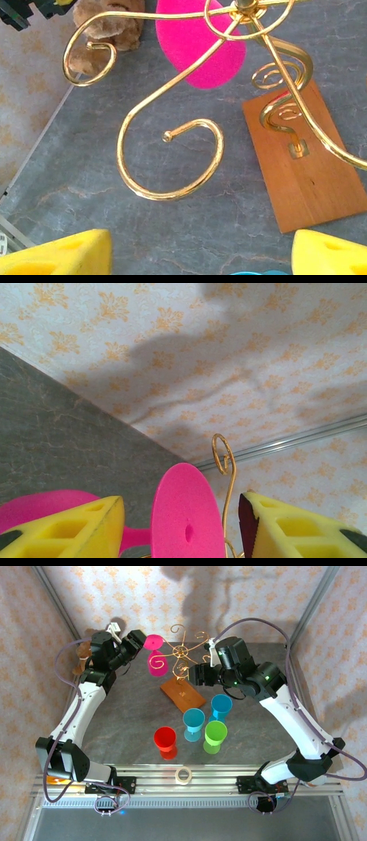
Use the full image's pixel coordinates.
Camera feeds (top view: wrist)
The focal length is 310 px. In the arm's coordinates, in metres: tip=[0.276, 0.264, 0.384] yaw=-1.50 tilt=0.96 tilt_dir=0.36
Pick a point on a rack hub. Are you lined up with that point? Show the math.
Rack hub: at (241, 2)
Spot straight below the gripper: (305, 268)
Offset right in the image ≈ 0.009 m (as if seen from straight overhead; perspective puts the point's pixel left of the landing spot)
Offset up in the image ≈ 0.143 m
Image right, in the arm's axes = (cos(yaw), sin(yaw)) = (cos(-1.50), sin(-1.50)) = (0.071, -0.997)
Image up, in the arm's axes = (-sin(yaw), cos(yaw)) = (0.997, 0.071)
Move = offset right * image right + offset up * image up = 0.009 * (0.071, -0.997) + 0.143 * (0.997, 0.071) = (0.143, 0.001) m
New position = tip + move = (0.276, 0.264) + (0.143, 0.001) = (0.419, 0.265) m
Distance to move = sqrt(0.143^2 + 0.001^2) = 0.143 m
Lined up (within 0.02 m)? 0.143 >= 0.02, so no
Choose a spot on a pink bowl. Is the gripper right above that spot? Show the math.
Pink bowl: at (194, 42)
Spot straight below the gripper: (305, 268)
Offset right in the image ≈ -0.055 m
Offset up in the image ≈ 0.196 m
Image right, in the arm's axes = (cos(yaw), sin(yaw)) = (cos(-1.50), sin(-1.50)) = (0.071, -0.997)
Image up, in the arm's axes = (-sin(yaw), cos(yaw)) = (0.997, 0.071)
Move = offset right * image right + offset up * image up = -0.055 * (0.071, -0.997) + 0.196 * (0.997, 0.071) = (0.192, 0.069) m
New position = tip + move = (0.276, 0.264) + (0.192, 0.069) = (0.468, 0.333) m
Distance to move = sqrt(0.192^2 + 0.069^2) = 0.204 m
Lined up (within 0.02 m)? 0.204 >= 0.02, so no
